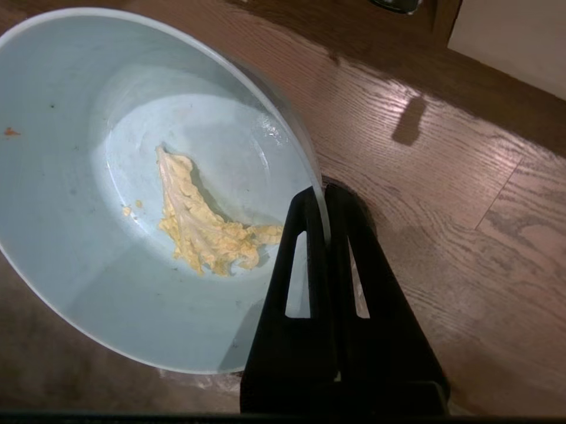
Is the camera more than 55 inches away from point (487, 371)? nope
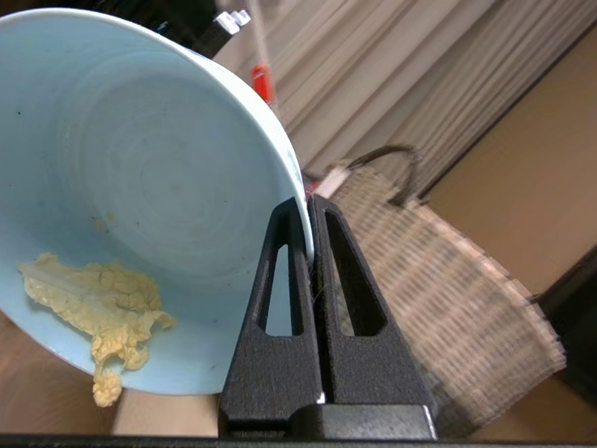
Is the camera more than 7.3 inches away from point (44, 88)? nope
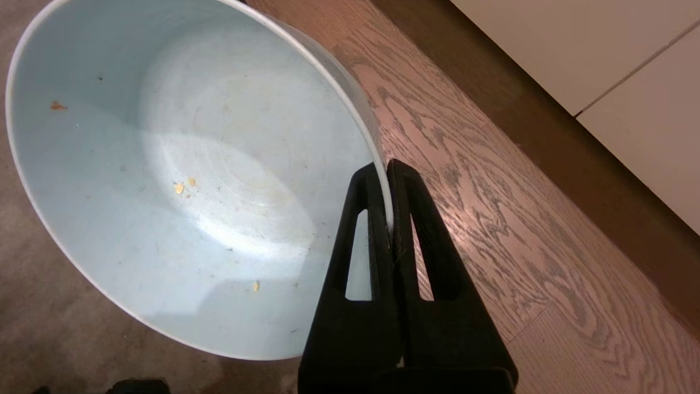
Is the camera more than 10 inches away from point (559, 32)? yep
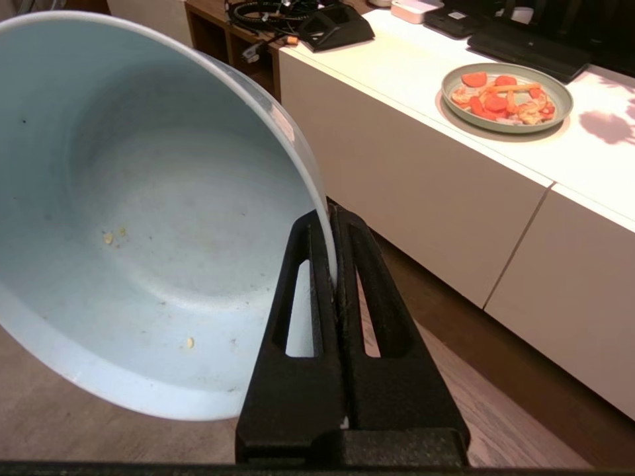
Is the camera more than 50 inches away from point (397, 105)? nope
